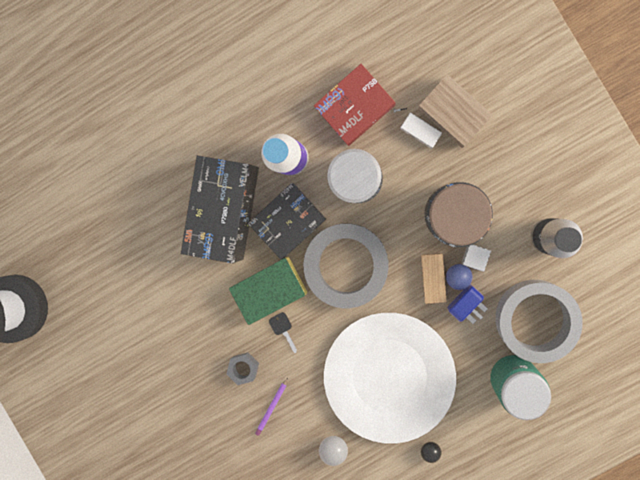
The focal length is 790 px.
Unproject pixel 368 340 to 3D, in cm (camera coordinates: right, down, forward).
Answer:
(6.7, 13.8, 108.3)

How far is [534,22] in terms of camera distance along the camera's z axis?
3.447 feet

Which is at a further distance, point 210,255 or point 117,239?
point 117,239

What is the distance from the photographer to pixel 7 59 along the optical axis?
3.687 ft

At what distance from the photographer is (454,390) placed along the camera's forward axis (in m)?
1.067

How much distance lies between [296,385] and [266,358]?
0.057 meters

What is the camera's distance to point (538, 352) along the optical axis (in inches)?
40.20

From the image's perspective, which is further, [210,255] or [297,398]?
[297,398]

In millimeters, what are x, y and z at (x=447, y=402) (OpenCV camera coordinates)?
(174, 221, 1069)

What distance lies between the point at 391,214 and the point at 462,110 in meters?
0.169

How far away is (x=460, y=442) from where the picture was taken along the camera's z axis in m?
1.084

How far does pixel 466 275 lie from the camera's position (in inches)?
41.01

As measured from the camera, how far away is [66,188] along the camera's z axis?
3.685 ft

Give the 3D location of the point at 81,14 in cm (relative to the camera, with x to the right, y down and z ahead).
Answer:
(-33.7, -31.9, 111.0)

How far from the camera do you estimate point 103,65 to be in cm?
111.0

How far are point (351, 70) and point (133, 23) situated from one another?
0.315 metres

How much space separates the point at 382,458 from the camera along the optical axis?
1095 millimetres

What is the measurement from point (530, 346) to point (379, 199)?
28.4cm

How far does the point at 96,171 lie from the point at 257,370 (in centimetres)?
36.3

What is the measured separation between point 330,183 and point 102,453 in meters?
0.527
